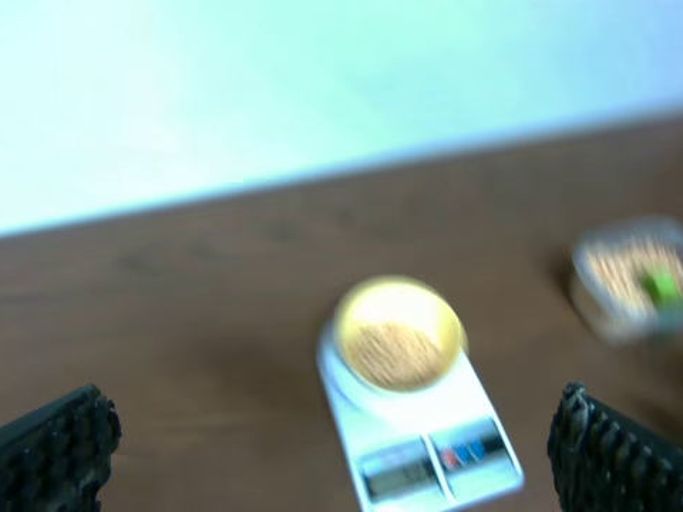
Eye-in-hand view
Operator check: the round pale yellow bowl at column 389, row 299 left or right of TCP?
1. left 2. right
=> 2
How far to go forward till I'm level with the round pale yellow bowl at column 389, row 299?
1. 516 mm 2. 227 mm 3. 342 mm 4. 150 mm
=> 3
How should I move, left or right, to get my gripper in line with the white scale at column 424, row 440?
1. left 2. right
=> 2
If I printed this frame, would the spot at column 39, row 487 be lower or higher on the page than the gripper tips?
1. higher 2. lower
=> 2
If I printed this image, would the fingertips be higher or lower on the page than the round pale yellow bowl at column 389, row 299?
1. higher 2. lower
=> 2
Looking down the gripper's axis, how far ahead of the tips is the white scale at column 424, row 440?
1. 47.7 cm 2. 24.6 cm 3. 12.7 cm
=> 2
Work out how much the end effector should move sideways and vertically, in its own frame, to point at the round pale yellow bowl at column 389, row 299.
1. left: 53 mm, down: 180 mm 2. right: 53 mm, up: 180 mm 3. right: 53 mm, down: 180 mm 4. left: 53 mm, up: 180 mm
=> 3
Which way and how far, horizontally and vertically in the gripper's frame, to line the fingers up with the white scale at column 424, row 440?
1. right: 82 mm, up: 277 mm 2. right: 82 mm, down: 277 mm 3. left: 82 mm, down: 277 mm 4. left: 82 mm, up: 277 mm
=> 2
